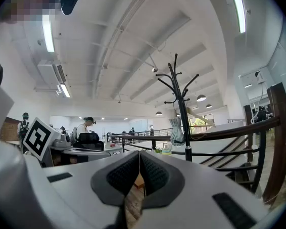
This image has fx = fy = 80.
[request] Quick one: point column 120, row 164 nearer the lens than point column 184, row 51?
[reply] yes
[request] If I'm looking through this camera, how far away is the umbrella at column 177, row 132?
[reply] approximately 0.55 metres
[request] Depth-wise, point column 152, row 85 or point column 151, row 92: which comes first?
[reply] point column 152, row 85
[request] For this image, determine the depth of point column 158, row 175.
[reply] approximately 0.06 metres
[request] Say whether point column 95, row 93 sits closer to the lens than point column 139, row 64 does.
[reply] no
